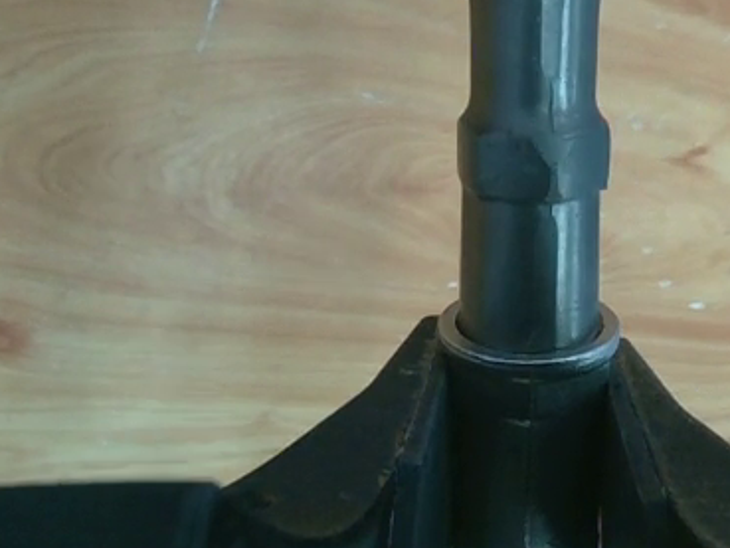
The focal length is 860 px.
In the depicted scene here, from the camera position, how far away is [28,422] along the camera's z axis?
0.861 ft

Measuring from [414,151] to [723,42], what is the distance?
151 mm

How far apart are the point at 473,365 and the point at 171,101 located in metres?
0.165

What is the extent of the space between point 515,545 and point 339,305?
0.179 metres

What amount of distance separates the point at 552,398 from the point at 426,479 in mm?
28

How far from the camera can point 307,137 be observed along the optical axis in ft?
0.895

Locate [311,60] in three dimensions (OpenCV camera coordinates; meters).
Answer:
(-0.015, -0.065, 0.266)

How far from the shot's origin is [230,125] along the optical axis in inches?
10.29

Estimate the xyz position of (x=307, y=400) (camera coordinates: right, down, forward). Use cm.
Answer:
(-1.8, 4.2, 29.9)

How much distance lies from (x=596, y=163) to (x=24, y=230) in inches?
7.26

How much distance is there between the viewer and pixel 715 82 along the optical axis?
0.340 m

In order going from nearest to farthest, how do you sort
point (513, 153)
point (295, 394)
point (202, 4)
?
point (513, 153)
point (202, 4)
point (295, 394)

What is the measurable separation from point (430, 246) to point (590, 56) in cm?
20.3

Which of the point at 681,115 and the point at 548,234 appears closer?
the point at 548,234

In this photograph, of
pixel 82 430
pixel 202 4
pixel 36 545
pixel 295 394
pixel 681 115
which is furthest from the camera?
pixel 681 115

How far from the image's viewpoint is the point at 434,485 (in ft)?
0.329

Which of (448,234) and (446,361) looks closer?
(446,361)

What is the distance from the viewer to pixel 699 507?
2.78 inches

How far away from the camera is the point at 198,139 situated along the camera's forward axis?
0.259 metres

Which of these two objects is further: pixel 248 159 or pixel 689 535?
pixel 248 159

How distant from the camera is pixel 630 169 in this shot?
1.090 ft

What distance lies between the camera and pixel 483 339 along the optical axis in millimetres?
116

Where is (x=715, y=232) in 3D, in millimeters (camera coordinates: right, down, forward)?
(158, -18, 365)
